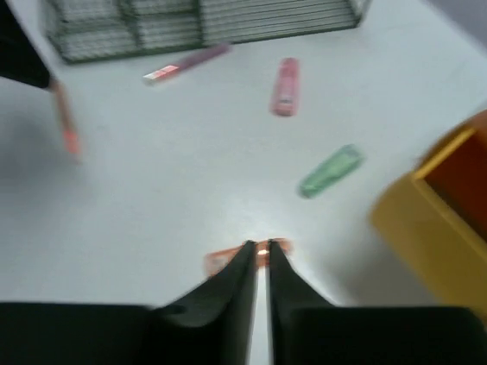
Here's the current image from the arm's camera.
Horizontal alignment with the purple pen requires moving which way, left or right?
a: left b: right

a

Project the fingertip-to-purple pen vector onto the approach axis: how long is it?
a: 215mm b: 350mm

b

